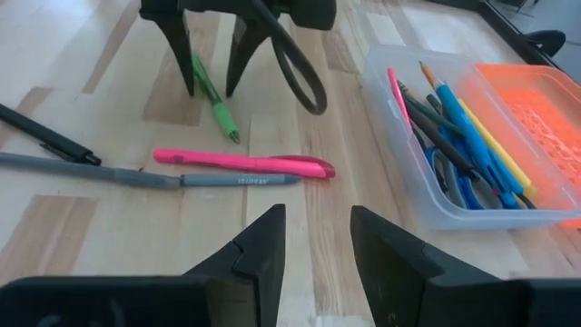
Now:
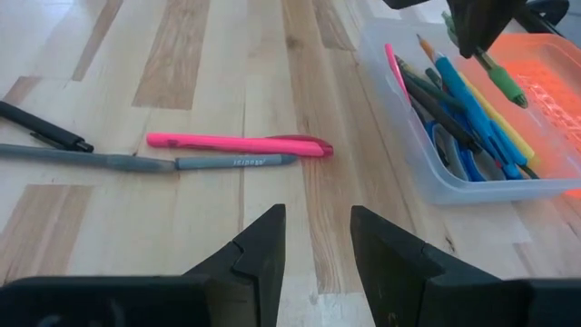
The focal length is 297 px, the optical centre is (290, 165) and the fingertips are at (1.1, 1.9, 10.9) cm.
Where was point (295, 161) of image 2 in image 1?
[298, 181]
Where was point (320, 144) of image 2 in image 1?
[322, 166]
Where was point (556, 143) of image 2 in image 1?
[552, 173]
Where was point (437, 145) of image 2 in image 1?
[436, 171]
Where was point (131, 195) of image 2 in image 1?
[135, 210]
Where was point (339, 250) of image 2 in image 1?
[339, 272]
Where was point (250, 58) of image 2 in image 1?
[257, 78]
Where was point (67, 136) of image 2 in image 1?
[76, 148]
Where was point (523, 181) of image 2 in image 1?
[519, 210]
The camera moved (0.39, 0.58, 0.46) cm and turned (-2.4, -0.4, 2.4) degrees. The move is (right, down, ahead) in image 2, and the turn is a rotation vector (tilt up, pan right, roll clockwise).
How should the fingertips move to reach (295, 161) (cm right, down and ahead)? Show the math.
Match in image 1: (298, 181)
Lens distortion: small
Without the rotation = (298, 181) rotated by (2.4, 0.4, -2.4) degrees = (300, 168)
Disparity in y = 168 − 161 = 7 px, too small to triangulate
Depth by eye ≈ 22.8 cm
Right of the camera = (x − centre x) × depth / focal length = (295 − 290) × 22.8 / 297 = 0.4 cm
Down from the camera = (y − centre y) × depth / focal length = (161 − 165) × 22.8 / 297 = -0.3 cm
Offset = (right, down, depth) − fingertips = (0.4, -0.3, 22.8) − (1.1, 1.9, 10.9) = (-0.7, -2.2, 11.9) cm
Between the fingers? no
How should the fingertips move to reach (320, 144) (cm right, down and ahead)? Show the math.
Match in image 1: (322, 166)
Lens distortion: small
Without the rotation = (322, 166) rotated by (2.4, 0.4, -2.4) degrees = (324, 152)
Disparity in y = 152 − 144 = 8 px, too small to triangulate
Depth by eye ≈ 23.3 cm
Right of the camera = (x − centre x) × depth / focal length = (320 − 290) × 23.3 / 297 = 2.4 cm
Down from the camera = (y − centre y) × depth / focal length = (144 − 165) × 23.3 / 297 = -1.6 cm
Offset = (right, down, depth) − fingertips = (2.4, -1.6, 23.3) − (1.1, 1.9, 10.9) = (1.3, -3.5, 12.4) cm
Between the fingers? no
